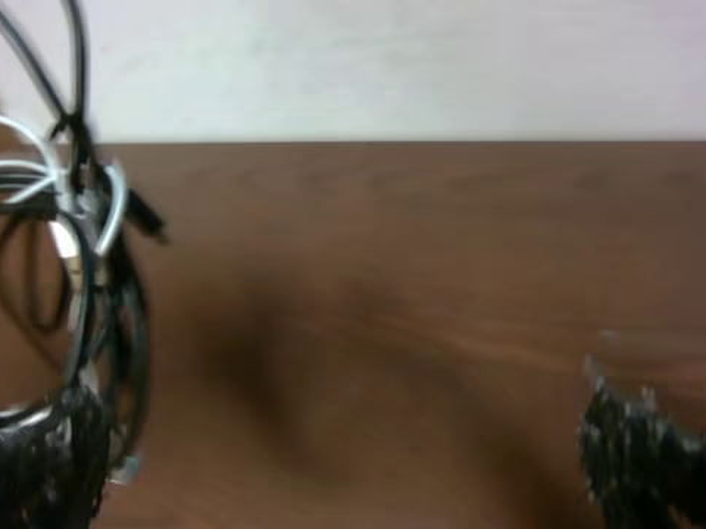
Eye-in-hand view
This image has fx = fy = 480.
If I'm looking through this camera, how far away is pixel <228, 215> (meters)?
0.611m
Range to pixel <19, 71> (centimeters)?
84.0cm
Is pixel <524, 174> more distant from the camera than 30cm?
yep
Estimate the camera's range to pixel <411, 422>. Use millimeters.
358mm
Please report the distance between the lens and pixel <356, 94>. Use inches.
25.6in
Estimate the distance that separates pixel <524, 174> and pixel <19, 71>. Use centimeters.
89.1cm
